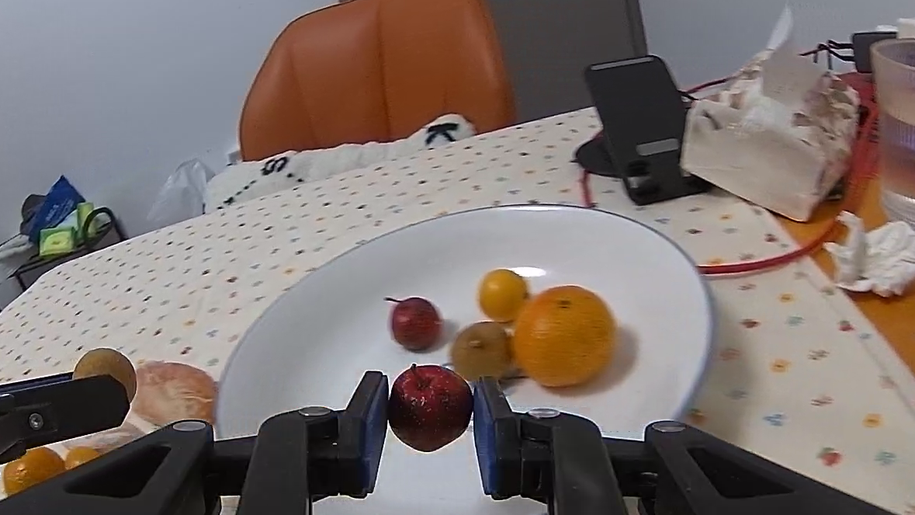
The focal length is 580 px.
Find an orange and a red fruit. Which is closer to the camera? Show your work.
Orange: pixel (566, 329), depth ≈ 21.3 cm
Red fruit: pixel (432, 402), depth ≈ 12.3 cm
Depths: 12.3 < 21.3
Answer: red fruit
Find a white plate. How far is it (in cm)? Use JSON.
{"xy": [324, 332], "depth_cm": 28.4}
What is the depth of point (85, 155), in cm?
174.6
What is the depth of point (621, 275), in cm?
25.5
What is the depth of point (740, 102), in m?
0.291
